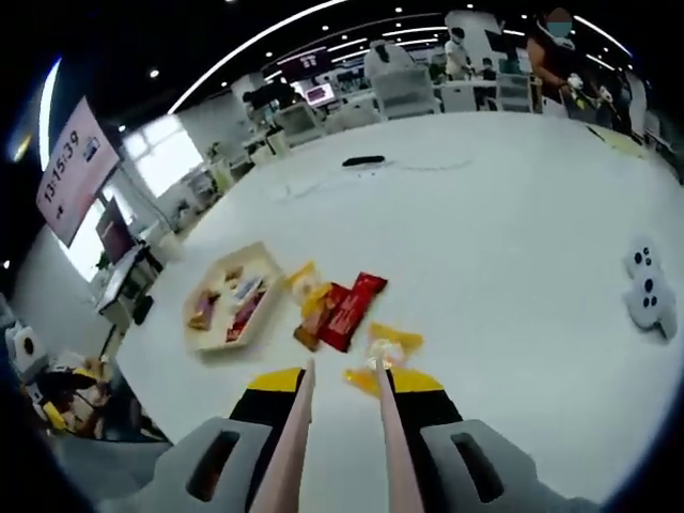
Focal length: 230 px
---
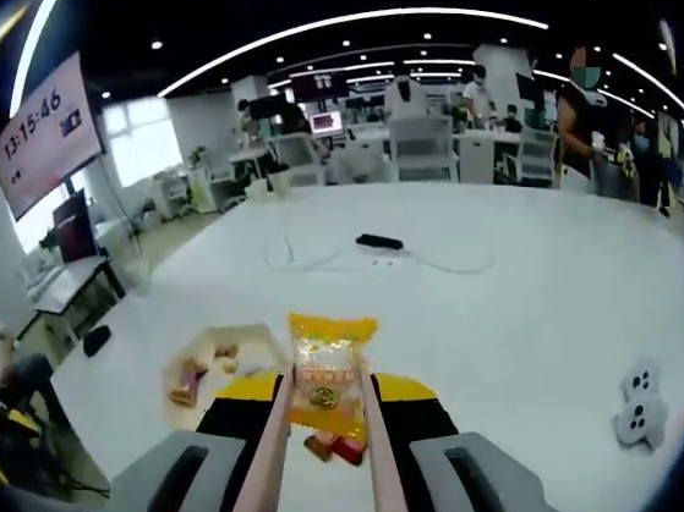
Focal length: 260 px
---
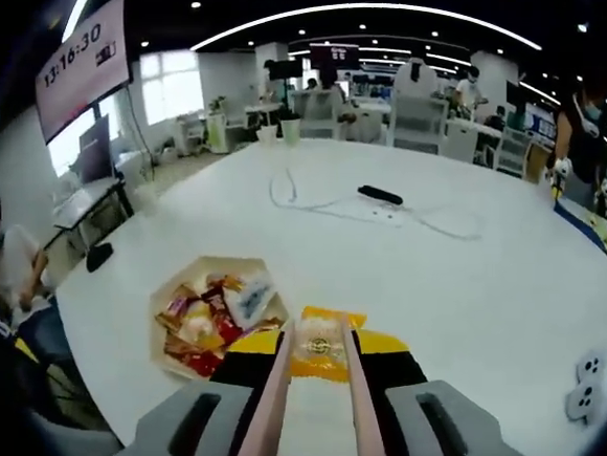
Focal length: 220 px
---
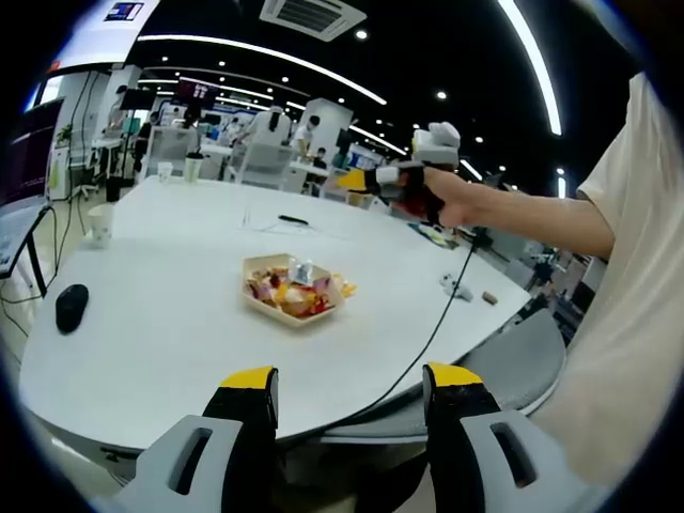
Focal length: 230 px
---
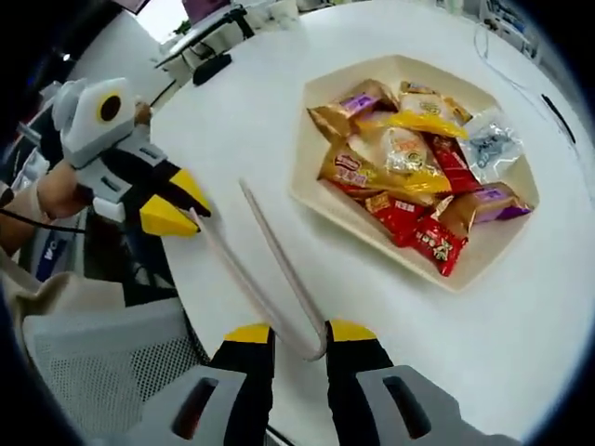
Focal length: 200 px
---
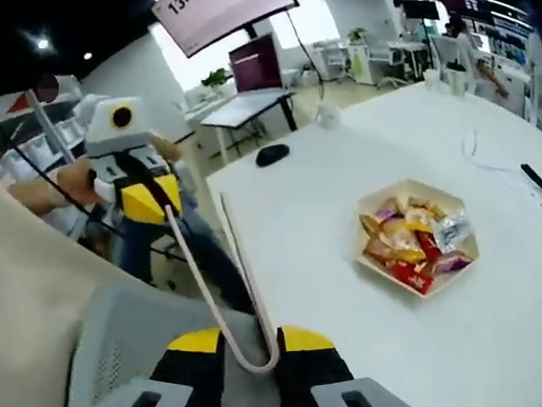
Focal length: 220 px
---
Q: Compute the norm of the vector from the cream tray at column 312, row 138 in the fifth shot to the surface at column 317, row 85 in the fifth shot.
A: 6.2 cm
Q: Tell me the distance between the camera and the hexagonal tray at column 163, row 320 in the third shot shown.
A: 25.1 cm
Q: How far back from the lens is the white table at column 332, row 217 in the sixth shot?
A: 38.6 cm
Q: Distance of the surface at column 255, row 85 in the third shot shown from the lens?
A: 537.7 cm
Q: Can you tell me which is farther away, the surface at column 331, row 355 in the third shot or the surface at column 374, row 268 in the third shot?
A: the surface at column 374, row 268 in the third shot
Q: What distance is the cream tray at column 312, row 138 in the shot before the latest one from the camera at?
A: 13.6 cm
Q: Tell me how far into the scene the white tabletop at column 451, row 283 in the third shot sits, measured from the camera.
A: 29.0 cm
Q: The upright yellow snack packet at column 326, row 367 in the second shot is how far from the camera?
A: 12.2 cm
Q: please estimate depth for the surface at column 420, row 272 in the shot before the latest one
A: 8.4 cm
